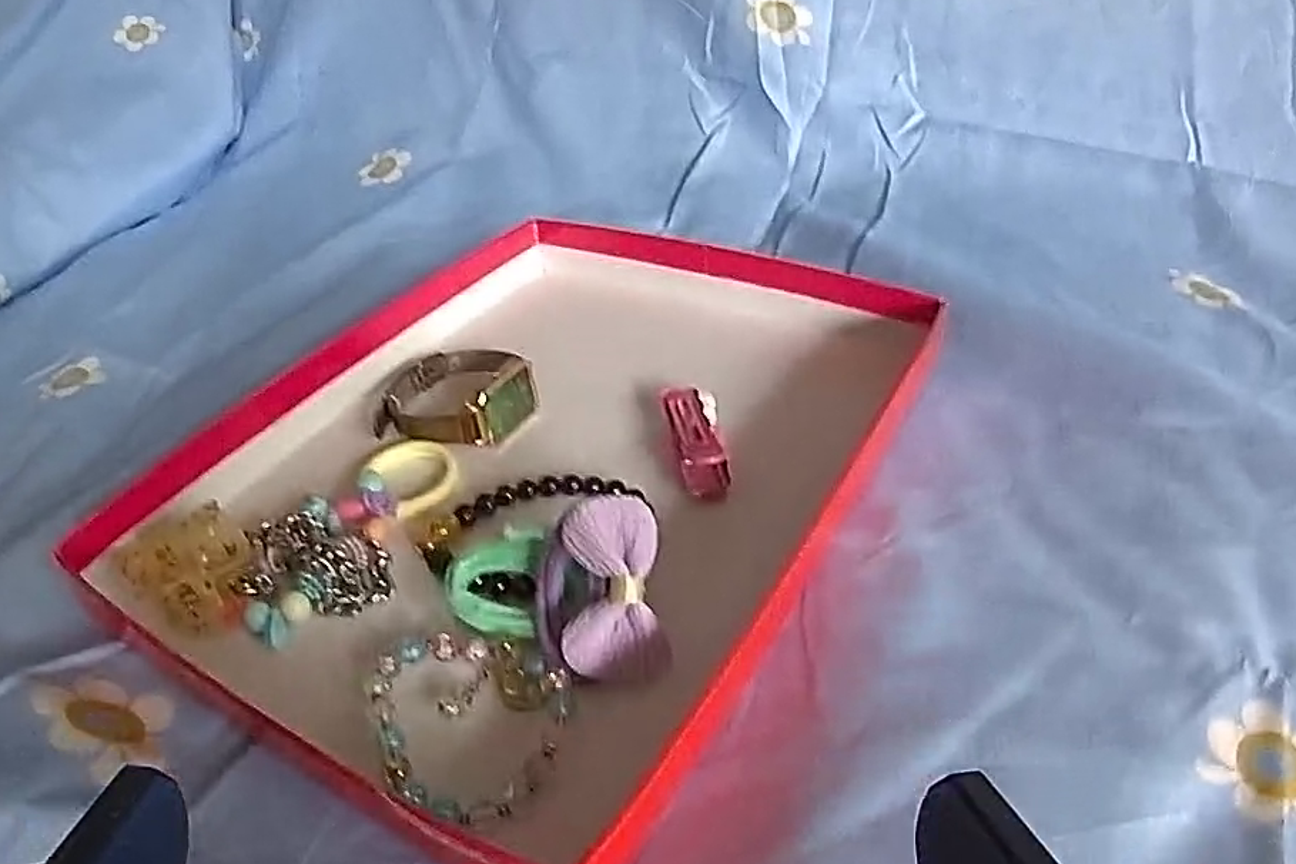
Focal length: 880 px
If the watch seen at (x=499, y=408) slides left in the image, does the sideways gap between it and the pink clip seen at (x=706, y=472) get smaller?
No.
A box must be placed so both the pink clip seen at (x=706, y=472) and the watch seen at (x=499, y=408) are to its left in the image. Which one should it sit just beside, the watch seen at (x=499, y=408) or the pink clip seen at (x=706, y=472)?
The pink clip.
